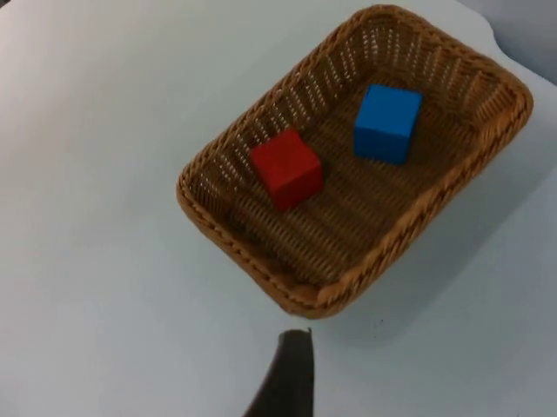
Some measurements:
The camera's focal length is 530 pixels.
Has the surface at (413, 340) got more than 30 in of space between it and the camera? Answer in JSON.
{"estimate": false}

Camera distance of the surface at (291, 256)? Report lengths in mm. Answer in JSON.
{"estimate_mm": 491}

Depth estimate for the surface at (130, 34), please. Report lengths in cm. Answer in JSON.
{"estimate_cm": 64.5}

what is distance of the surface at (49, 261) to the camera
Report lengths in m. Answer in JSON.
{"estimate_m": 0.535}

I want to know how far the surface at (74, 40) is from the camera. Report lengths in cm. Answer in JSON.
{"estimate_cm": 65.3}

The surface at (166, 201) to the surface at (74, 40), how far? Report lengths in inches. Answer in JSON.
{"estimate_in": 10.4}

